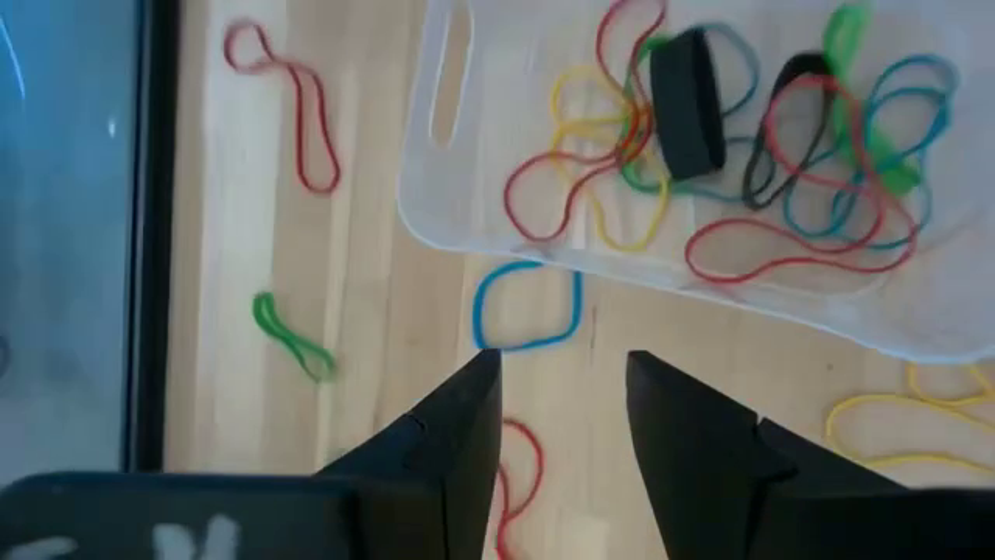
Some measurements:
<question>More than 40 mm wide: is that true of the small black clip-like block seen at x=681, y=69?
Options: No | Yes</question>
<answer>No</answer>
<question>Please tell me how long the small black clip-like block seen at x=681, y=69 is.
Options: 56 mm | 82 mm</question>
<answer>56 mm</answer>
